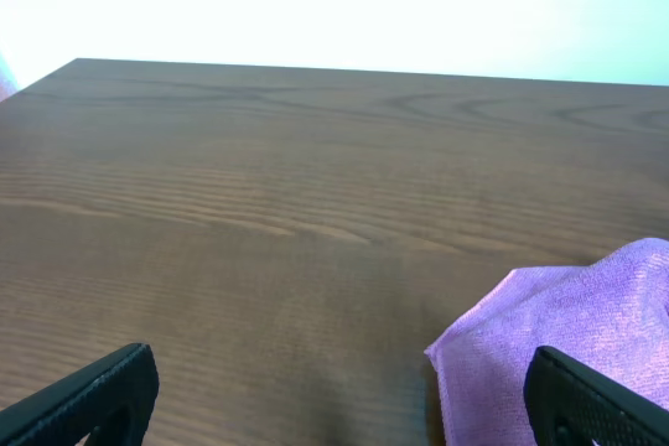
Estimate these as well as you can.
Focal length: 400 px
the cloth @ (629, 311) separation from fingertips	17 cm
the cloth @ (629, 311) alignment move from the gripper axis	14 cm to the right / 5 cm down
